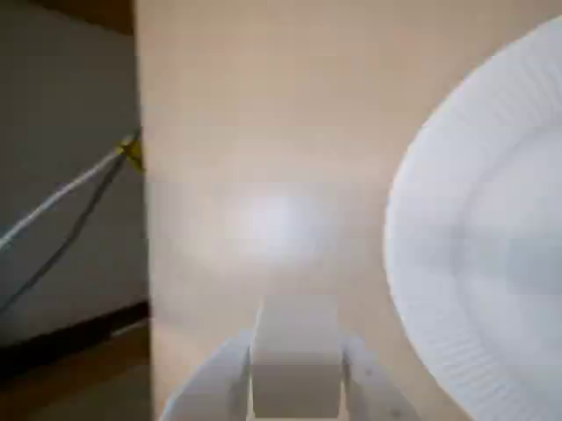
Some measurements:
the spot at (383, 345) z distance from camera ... 23.3 centimetres
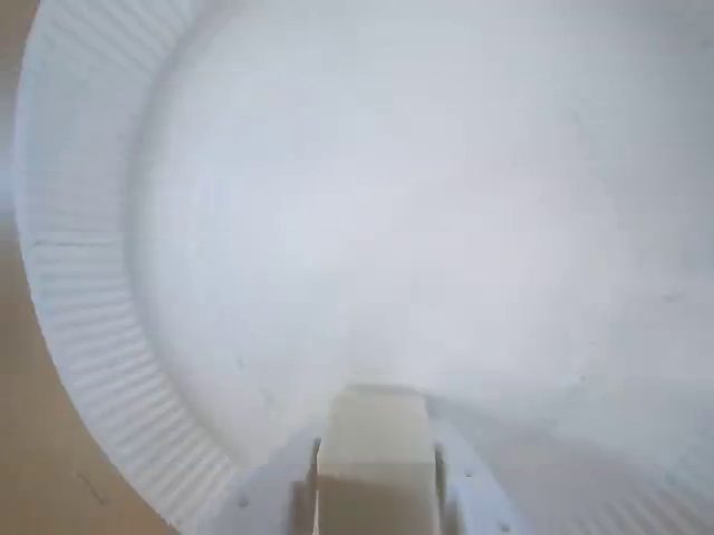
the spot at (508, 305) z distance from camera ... 12.9 centimetres
